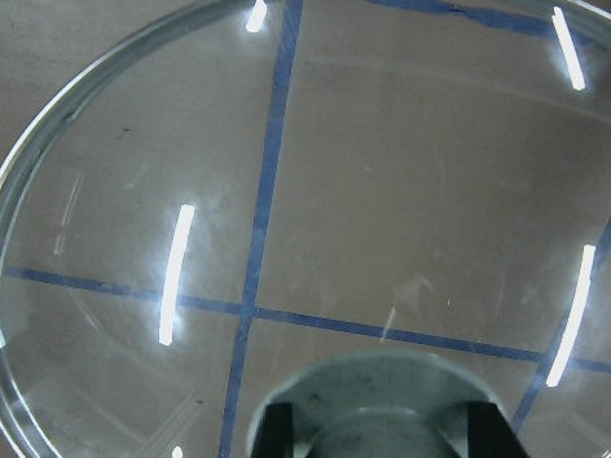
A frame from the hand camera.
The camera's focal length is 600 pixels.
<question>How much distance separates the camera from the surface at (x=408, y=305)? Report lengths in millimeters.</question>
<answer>Close to 437 mm.</answer>
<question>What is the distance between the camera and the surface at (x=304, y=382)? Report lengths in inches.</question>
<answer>6 in.</answer>
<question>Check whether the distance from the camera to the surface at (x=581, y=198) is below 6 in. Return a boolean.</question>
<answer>False</answer>
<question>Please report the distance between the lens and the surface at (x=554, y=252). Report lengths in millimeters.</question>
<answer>Somewhere near 409 mm.</answer>
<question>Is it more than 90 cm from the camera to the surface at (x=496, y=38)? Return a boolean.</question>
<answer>False</answer>
